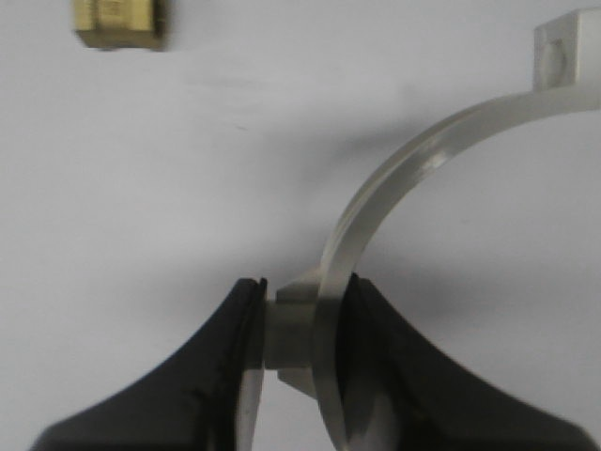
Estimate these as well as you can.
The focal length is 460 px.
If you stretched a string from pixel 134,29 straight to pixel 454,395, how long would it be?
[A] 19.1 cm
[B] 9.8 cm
[A]

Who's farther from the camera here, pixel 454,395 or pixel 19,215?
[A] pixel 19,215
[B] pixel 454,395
[A]

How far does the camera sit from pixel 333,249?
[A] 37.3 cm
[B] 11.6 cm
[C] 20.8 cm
[B]

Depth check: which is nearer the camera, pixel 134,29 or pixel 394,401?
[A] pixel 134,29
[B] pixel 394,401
[B]

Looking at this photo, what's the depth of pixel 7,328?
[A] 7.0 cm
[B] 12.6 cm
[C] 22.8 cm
[C]

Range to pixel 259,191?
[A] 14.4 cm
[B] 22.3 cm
[B]

